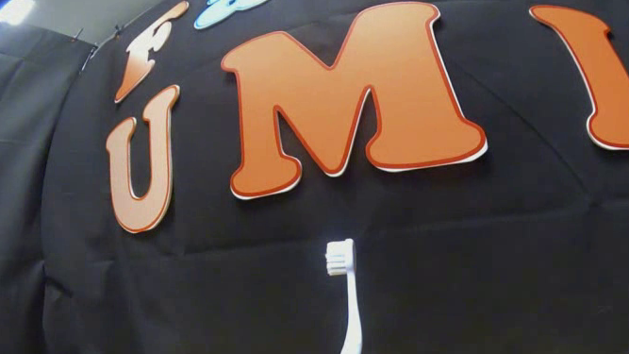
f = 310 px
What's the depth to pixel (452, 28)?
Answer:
Close to 362 mm.
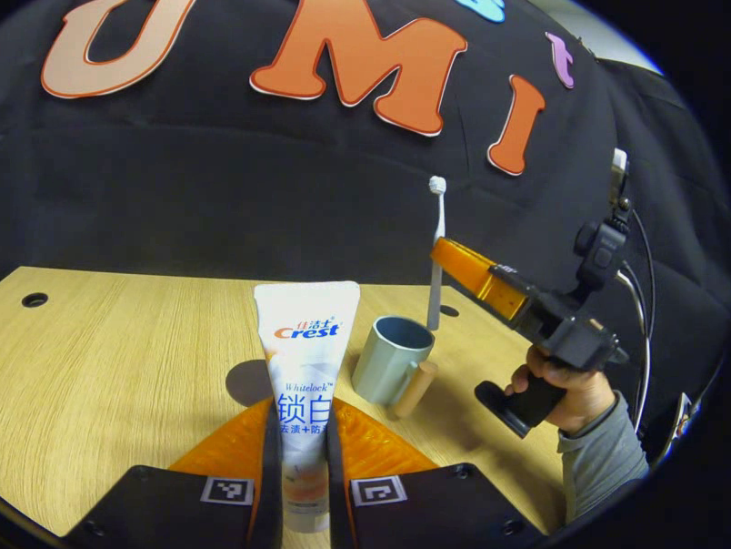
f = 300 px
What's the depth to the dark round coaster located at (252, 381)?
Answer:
Close to 309 mm.
